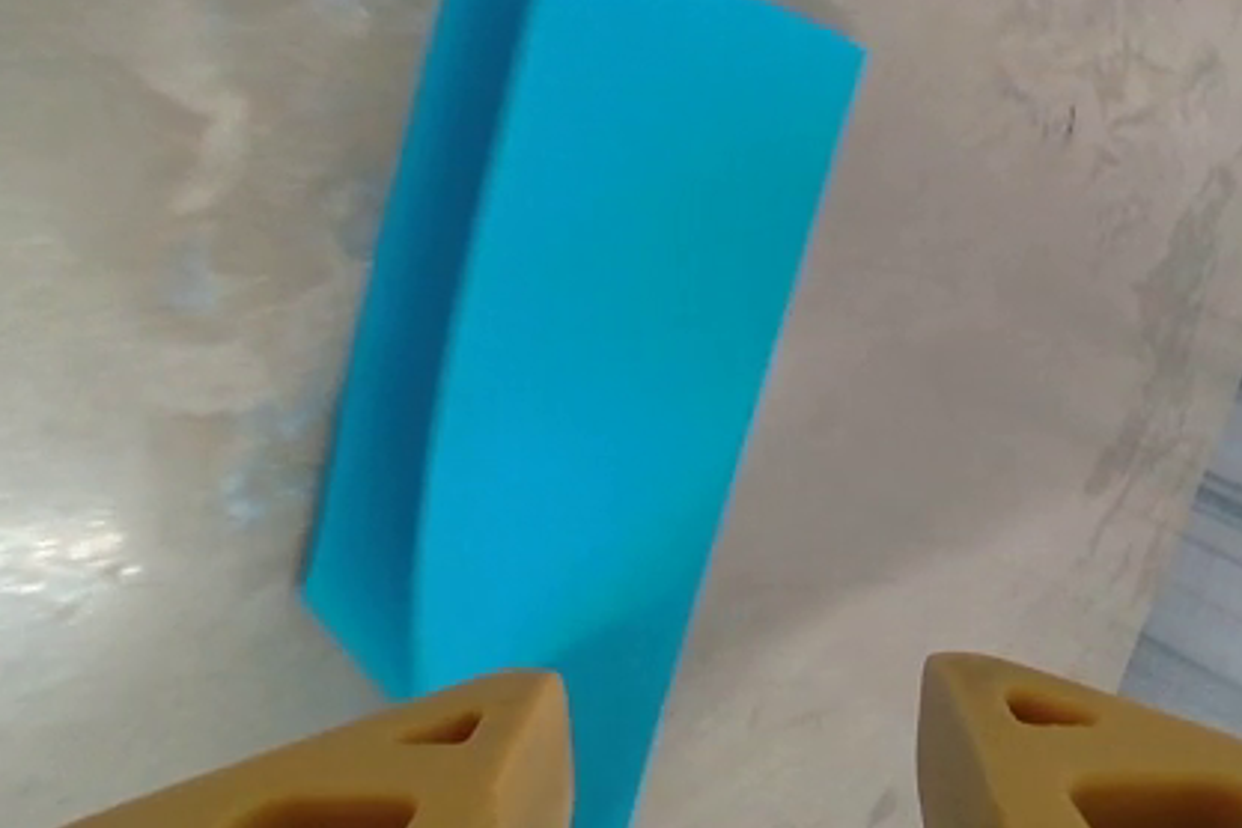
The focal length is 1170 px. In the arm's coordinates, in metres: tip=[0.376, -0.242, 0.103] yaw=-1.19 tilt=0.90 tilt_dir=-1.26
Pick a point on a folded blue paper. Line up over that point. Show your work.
Folded blue paper: pixel (588, 323)
Where the gripper would land: (187, 350)
Gap right in the image ≈ 0.060 m
Gap up in the image ≈ -0.022 m (measured parallel to the ground, though from here the point appears above the landing spot)
Image right, in the arm's axes = (cos(yaw), sin(yaw)) = (cos(-1.19), sin(-1.19)) = (0.372, -0.928)
Image up, in the arm's axes = (-sin(yaw), cos(yaw)) = (0.928, 0.372)
Move = gap right × image right + gap up × image up = 0.060 × (0.372, -0.928) + (-0.022) × (0.928, 0.372) = (0.002, -0.064) m
Target = tip + move = (0.376, -0.242) + (0.002, -0.064) = (0.378, -0.306) m
Length of the move = √(0.002² + (-0.064)²) = 0.064 m
Lined up before moving (within 0.02 m)? 0.064 ≥ 0.02, so no
